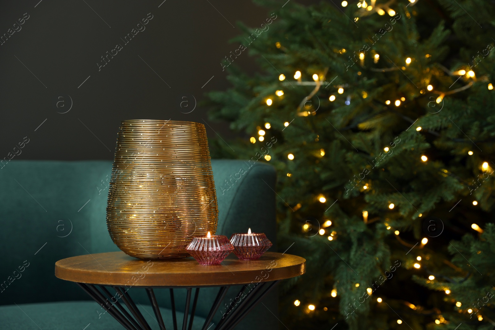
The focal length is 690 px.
How far is the golden glass vase from me, looking through this camera?
[1] 212.9 in
[2] 77.6 in
[3] 128.6 in
[4] 46.9 in
-> 4
How far is the pink glass candle holder @ (210,249) from me, looking through this camera?
[1] 136.3 in
[2] 77.7 in
[3] 238.8 in
[4] 44.4 in
-> 4
How far is the round table top from me, looking through this camera?
[1] 42.4 in
[2] 24.0 in
[3] 132.3 in
[4] 74.9 in
-> 1
